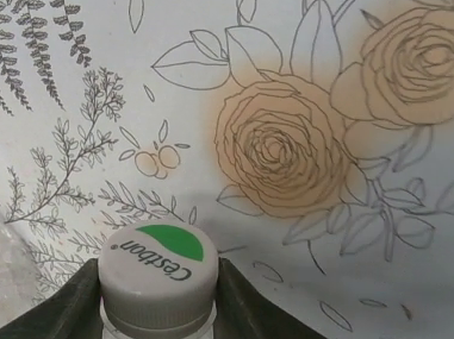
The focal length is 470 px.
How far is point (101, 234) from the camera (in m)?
0.193
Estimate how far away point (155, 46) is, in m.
0.137
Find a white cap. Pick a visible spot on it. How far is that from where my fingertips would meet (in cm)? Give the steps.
Where the fingertips would meet: at (160, 271), depth ≈ 14.9 cm
White cap: at (157, 265), depth ≈ 13.1 cm
Forward = object depth − fingertip depth = 13.1 − 14.9 = -1.8 cm
Right of the fingertips ≈ -0.1 cm
Down from the fingertips ≈ -0.4 cm
Distance = √(forward² + right² + down²) = √((-1.8)² + (-0.1)² + (-0.4)²) = 1.8 cm
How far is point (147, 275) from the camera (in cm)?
12.8
